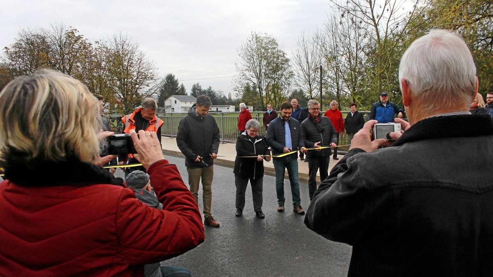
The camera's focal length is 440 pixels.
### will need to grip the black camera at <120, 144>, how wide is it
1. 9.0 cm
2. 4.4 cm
1. 9.0 cm

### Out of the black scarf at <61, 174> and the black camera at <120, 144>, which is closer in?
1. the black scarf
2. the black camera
1. the black scarf

